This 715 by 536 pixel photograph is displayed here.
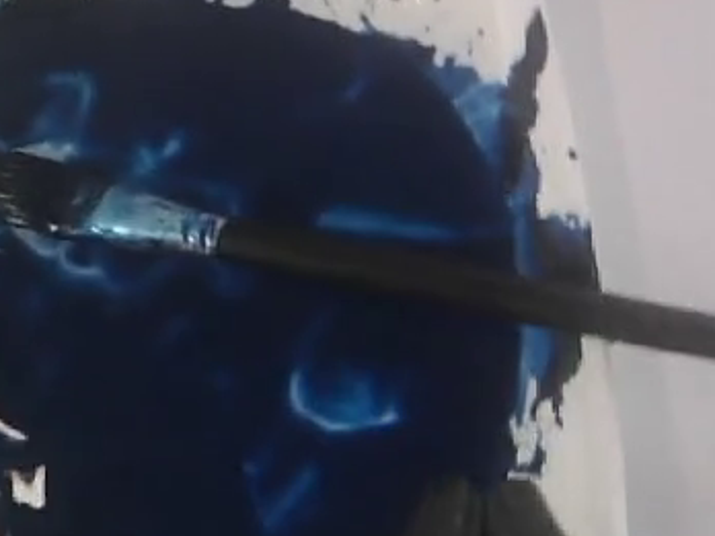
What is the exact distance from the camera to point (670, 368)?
248 millimetres

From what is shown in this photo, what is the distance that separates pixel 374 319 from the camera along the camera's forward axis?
0.263 meters

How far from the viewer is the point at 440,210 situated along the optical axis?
0.876 feet

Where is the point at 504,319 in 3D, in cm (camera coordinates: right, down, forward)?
(3.7, 1.3, 25.4)

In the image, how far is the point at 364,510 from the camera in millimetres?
249

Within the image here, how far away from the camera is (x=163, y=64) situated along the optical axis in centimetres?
29.8

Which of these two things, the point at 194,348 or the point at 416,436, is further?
the point at 194,348

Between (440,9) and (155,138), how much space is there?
87 millimetres

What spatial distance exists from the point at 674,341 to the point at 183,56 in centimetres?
15.9

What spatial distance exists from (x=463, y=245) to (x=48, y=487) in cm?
12.3

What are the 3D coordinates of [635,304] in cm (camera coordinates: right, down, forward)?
(7.1, 0.9, 25.4)

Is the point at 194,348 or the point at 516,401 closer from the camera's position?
the point at 516,401

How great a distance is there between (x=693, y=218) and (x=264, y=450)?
0.126m

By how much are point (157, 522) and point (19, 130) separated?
12.0cm

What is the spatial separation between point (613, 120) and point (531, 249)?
4.6 centimetres

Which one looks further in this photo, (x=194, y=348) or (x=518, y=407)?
(x=194, y=348)

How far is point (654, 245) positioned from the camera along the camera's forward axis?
0.848ft

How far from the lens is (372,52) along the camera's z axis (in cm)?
28.5

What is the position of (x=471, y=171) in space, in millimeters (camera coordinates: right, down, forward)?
(30, -26, 268)

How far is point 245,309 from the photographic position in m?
0.272

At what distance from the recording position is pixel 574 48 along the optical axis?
279mm
